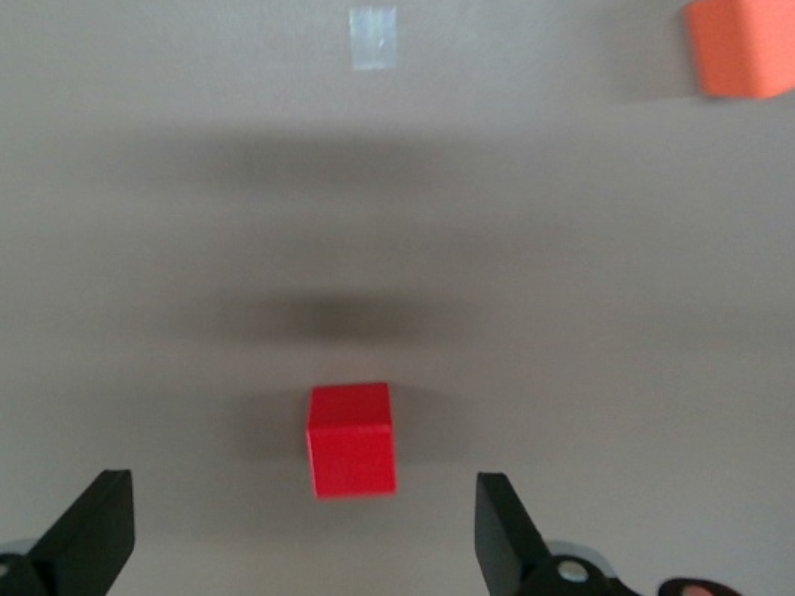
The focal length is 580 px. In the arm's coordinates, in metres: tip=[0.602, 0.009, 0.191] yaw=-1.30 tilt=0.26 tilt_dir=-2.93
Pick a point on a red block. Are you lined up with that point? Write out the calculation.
Red block: at (349, 416)
Going straight down, the gripper lands at: (329, 259)
Error right in the image ≈ 0.011 m
Error up in the image ≈ -0.083 m
Image right, in the arm's axes = (cos(yaw), sin(yaw)) = (cos(-1.30), sin(-1.30)) = (0.267, -0.964)
Image up, in the arm's axes = (-sin(yaw), cos(yaw)) = (0.964, 0.267)
Move = error right · image right + error up · image up = 0.011 · (0.267, -0.964) + (-0.083) · (0.964, 0.267) = (-0.077, -0.033) m
Target = tip + move = (0.602, 0.009) + (-0.077, -0.033) = (0.525, -0.024) m
Distance to move = √((-0.077)² + (-0.033)²) = 0.084 m
Lined up (within 0.02 m)? 0.084 ≥ 0.02, so no
